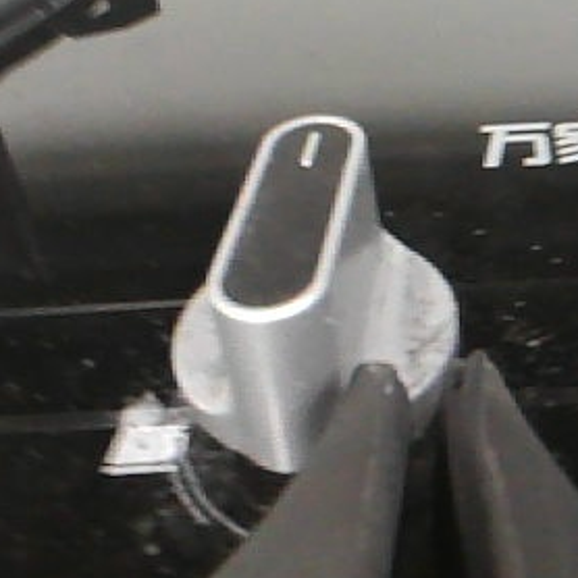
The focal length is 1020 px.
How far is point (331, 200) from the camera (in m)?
0.139
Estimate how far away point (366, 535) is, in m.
0.074
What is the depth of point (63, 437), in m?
0.162
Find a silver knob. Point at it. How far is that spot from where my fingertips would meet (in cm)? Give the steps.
Where the fingertips would meet: at (423, 437), depth: about 11.6 cm
Silver knob: at (312, 292), depth: about 12.6 cm
Forward = object depth - fingertip depth = 12.6 - 11.6 = 1.0 cm
Right of the fingertips: about -1.4 cm
Down from the fingertips: about -1.5 cm
Total distance = sqrt(forward^2 + right^2 + down^2) = sqrt(1.0^2 + (-1.4)^2 + (-1.5)^2) = 2.3 cm
